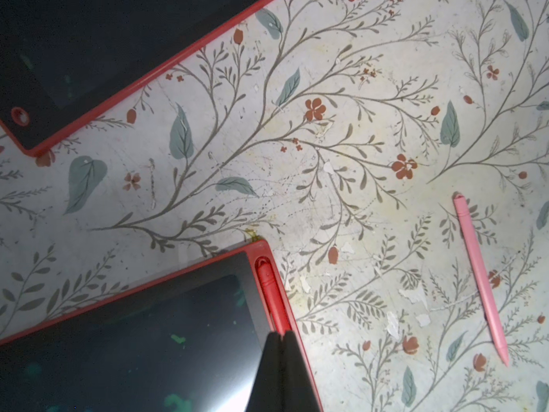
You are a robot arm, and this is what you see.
[INFO] larger camera distance the point at (128,134) or the point at (436,365): the point at (436,365)
[INFO] distance from camera to the point at (248,264): 16.4 cm
[INFO] the point at (421,257) camera range: 18.7 cm
[INFO] the point at (470,207) or the point at (99,333) in front: the point at (99,333)
[INFO] measured distance the point at (470,207) to the point at (128,134): 24.2 cm
[INFO] 3D dist the point at (248,264) to the point at (436,365): 14.9 cm
